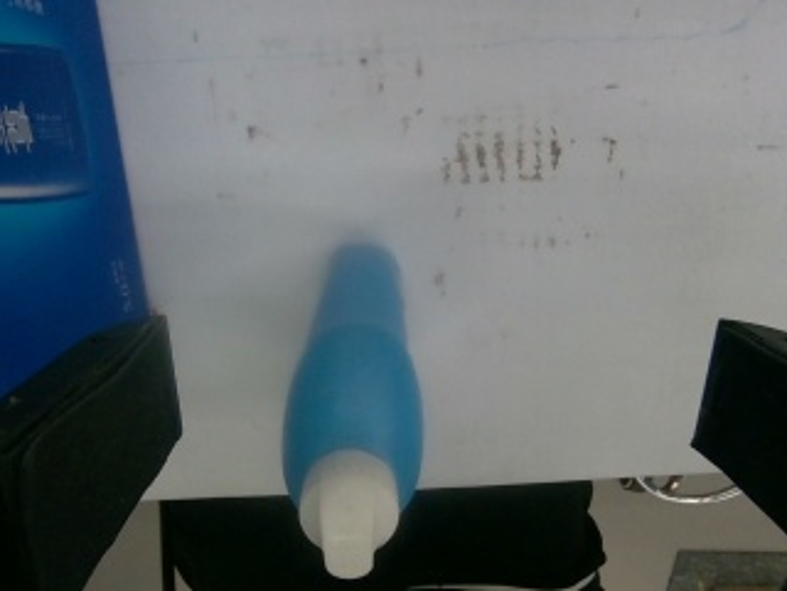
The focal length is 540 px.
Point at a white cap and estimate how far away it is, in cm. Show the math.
Pixel: (350, 498)
Edges: (301, 514), (397, 514)
Apparent size = 397 - 301 = 96 px
Physical size ≈ 3.2 cm
Depth = focal length · physical size / apparent size = 540 · 3.2 / 96 = 18.0 cm
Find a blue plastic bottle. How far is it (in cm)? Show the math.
Pixel: (352, 405)
Edges: (288, 411), (419, 411)
Apparent size = 419 - 288 = 131 px
Physical size ≈ 5.0 cm
Depth = focal length · physical size / apparent size = 540 · 5.0 / 131 = 20.6 cm
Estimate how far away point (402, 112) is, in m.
0.313
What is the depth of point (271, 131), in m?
0.314
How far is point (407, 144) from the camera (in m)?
0.319
